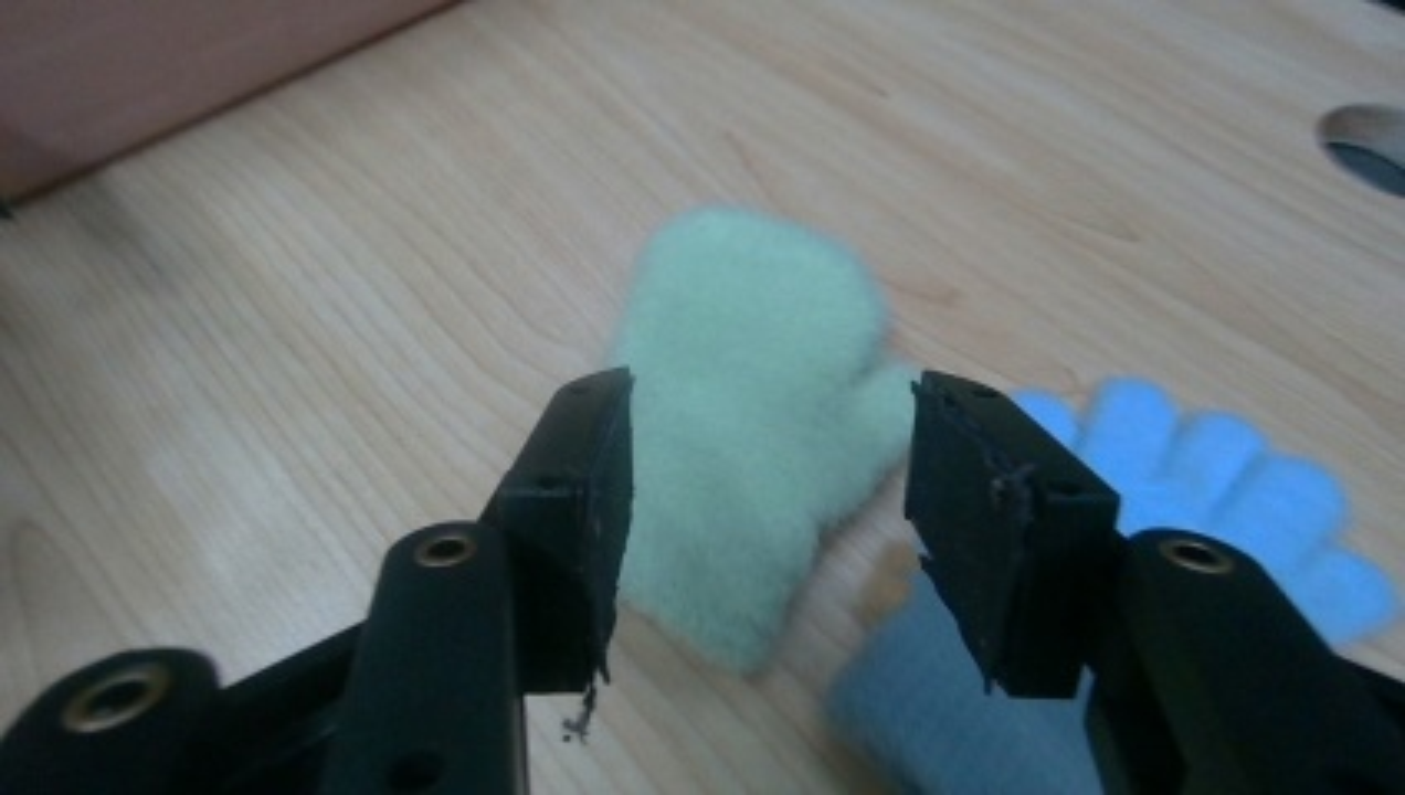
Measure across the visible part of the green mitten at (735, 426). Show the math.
Real span ≈ 7.3 cm
Edge pixels: (612, 340), (854, 509)
Span in the image = √((854 − 612)² + (509 − 340)²) = 295 px
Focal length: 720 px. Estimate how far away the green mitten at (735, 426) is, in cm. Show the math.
Distance from the camera = focal length × real span ÷ span in the image = 720 × 7.3 ÷ 295 = 17.8 cm
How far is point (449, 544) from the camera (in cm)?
7.0
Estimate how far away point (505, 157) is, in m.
0.24
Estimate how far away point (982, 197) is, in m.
0.23
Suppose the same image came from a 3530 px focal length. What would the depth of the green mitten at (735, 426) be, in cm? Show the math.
Distance from the camera = focal length × real span ÷ span in the image = 3530 × 7.3 ÷ 295 = 87.4 cm
